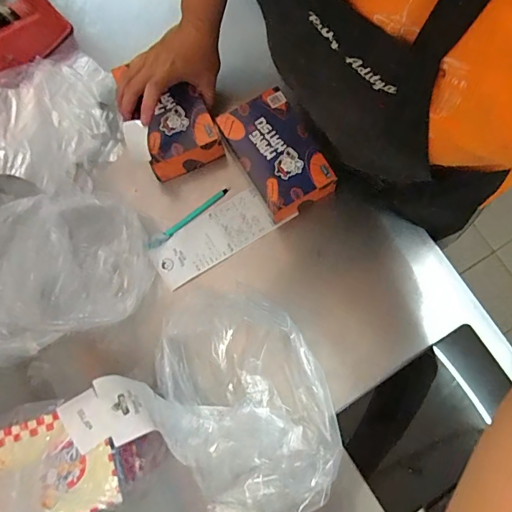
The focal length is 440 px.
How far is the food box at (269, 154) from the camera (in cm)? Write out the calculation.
Opposite edges: (253, 97), (316, 201)
True size: about 18.7 cm
Size in pixels = sqrt((316 - 253)^2 + (201 - 97)^2) = 122 px
Depth = focal length * true size / size in pixels = 440 * 18.7 / 122 = 67.4 cm
